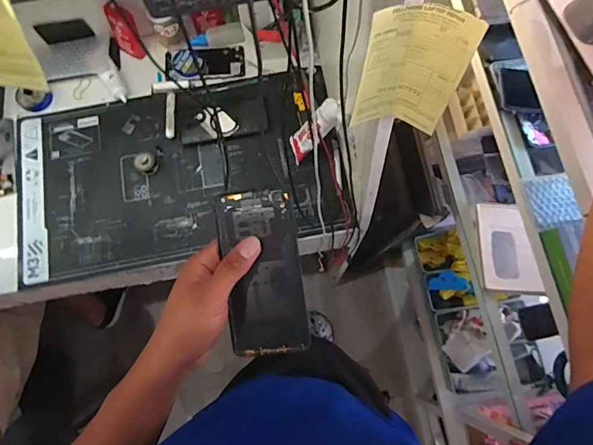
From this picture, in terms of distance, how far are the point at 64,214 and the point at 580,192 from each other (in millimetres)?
788

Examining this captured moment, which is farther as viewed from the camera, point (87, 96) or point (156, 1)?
point (87, 96)

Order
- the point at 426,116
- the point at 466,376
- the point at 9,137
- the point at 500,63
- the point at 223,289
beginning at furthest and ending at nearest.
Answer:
1. the point at 466,376
2. the point at 9,137
3. the point at 500,63
4. the point at 426,116
5. the point at 223,289

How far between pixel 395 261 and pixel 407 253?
19.8 cm

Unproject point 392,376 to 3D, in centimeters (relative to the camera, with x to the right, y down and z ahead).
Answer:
(31.4, 50.3, 137.6)

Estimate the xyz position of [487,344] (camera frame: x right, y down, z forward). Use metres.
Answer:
(0.452, 0.288, 0.994)

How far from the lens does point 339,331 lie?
141.8cm

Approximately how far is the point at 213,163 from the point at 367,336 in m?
0.895

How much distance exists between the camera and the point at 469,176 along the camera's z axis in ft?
3.821

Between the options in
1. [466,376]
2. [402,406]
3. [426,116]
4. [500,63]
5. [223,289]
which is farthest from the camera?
[402,406]

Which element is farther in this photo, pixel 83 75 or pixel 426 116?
pixel 83 75

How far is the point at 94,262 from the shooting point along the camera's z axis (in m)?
0.736

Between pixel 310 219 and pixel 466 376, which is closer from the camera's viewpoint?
pixel 310 219

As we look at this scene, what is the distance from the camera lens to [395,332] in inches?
54.87

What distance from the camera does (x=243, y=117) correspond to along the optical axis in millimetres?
793

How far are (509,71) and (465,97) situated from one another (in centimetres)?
23.7

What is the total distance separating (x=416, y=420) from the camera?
4.332ft

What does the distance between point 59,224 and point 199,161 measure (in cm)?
27.2

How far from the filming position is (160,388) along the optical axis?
1.252ft

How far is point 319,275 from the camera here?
4.730ft

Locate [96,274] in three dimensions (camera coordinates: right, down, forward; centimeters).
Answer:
(-35.4, 9.2, 74.4)

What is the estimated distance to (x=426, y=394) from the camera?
132.0 cm

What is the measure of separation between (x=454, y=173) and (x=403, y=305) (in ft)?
1.954
